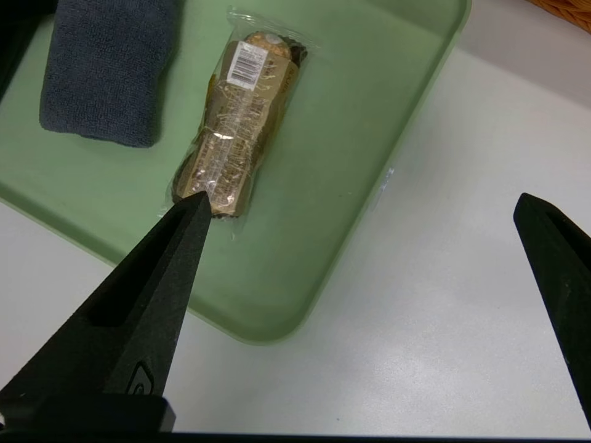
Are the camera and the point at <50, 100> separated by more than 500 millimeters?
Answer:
No.
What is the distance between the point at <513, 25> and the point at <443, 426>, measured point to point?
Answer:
255 millimeters.
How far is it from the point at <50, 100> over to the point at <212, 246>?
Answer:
123 millimeters.
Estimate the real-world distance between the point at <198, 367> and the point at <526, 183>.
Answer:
241 millimeters.
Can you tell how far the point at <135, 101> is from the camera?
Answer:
240 millimeters.
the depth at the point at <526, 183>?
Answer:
237 millimeters.
